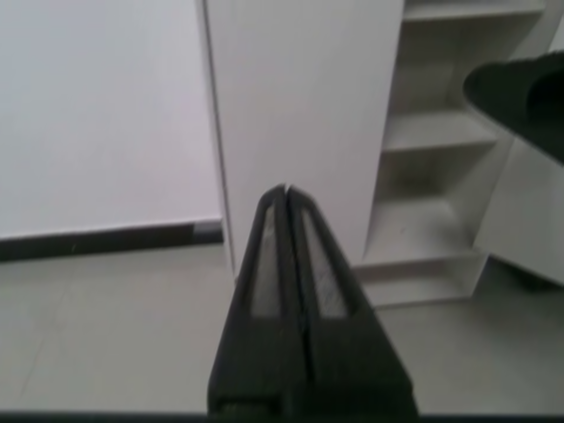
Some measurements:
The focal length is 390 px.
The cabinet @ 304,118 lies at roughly 17.9 in from the camera.
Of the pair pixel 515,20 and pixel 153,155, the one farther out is pixel 153,155.
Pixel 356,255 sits 23.7 in from the camera.
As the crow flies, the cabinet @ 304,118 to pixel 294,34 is 3.7 in.
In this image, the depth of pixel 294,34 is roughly 15.7 in.
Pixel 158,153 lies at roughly 26.7 in from the camera.
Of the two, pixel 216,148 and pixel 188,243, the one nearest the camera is pixel 216,148.
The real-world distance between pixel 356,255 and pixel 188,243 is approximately 14.2 in.
